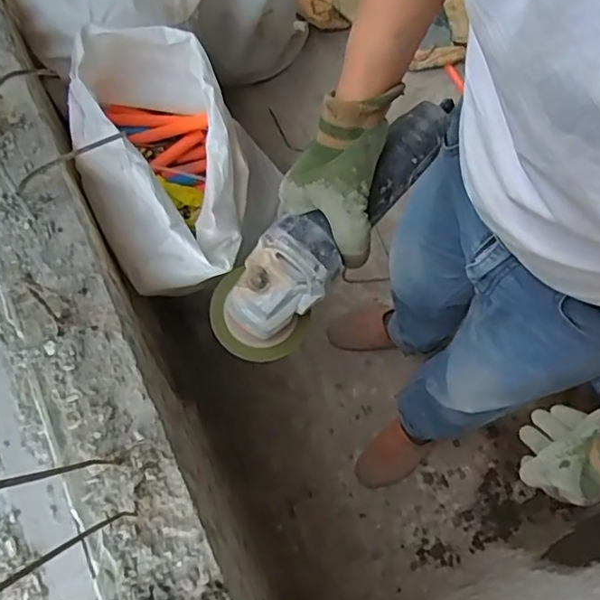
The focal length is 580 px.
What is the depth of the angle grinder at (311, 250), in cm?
51.6
